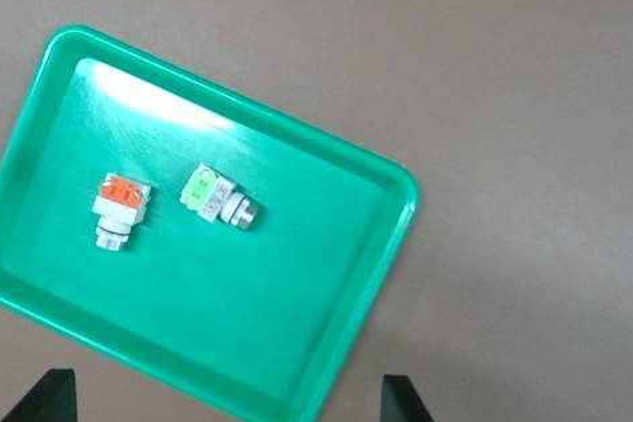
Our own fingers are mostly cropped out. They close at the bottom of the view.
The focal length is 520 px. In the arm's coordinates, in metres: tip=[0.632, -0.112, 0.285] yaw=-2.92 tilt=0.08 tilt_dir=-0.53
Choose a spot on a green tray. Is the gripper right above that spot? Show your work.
Green tray: pixel (245, 319)
Where the gripper would land: (271, 268)
Gap right in the image ~ -0.025 m
Gap up in the image ~ -0.047 m
Image right, in the arm's axes = (cos(yaw), sin(yaw)) = (cos(-2.92), sin(-2.92)) = (-0.976, -0.220)
Image up, in the arm's axes = (-sin(yaw), cos(yaw)) = (0.220, -0.976)
Move = gap right * image right + gap up * image up = -0.025 * (-0.976, -0.220) + (-0.047) * (0.220, -0.976) = (0.014, 0.051) m
Target = tip + move = (0.632, -0.112) + (0.014, 0.051) = (0.646, -0.061) m
Distance to move = sqrt(0.014**2 + 0.051**2) = 0.053 m
Lined up (within 0.02 m)? 0.053 >= 0.02, so no
